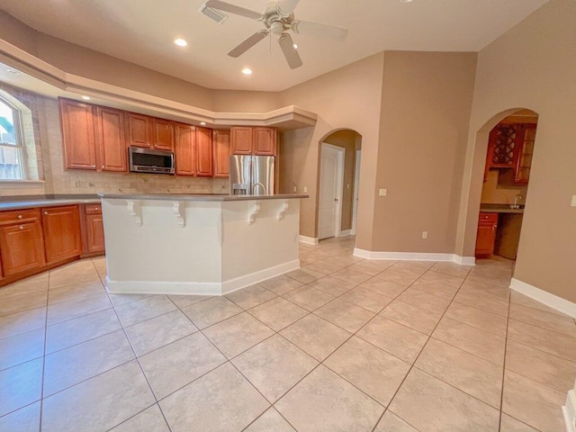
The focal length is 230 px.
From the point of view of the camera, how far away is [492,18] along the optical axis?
2.87 metres

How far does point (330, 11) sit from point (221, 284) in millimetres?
3468

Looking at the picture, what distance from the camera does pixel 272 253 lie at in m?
3.13

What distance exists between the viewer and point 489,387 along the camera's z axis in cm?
148

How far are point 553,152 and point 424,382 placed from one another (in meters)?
2.92

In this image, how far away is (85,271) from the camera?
3.27 meters

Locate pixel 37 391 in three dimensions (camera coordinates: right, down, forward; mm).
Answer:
(-1472, 1033, 1375)

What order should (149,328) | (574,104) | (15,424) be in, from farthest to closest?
(574,104) > (149,328) > (15,424)

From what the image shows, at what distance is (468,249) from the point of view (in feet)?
12.7

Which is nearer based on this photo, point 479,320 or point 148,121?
point 479,320

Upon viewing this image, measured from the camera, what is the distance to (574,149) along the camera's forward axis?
2.42 meters

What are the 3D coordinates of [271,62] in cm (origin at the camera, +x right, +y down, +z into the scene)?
(-29, -266, 406)

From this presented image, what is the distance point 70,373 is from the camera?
1506mm

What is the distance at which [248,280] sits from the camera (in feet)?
9.44

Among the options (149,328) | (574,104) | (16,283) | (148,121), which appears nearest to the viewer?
(149,328)

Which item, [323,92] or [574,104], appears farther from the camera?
[323,92]

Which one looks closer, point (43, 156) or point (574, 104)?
point (574, 104)

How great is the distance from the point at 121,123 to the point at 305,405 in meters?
4.93

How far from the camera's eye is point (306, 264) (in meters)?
3.72

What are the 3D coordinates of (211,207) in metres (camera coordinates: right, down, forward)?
(-0.81, -0.09, 2.49)

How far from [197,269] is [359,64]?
13.5 ft

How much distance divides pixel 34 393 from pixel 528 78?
5.38 m

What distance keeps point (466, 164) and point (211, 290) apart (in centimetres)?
424
